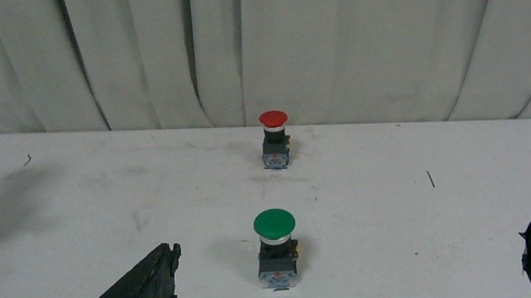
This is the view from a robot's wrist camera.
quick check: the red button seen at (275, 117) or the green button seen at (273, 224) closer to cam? The green button is the nearer one.
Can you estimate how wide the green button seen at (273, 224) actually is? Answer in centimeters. 3.6 centimeters
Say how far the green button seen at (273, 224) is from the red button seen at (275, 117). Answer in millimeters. Straight line: 220 millimeters.
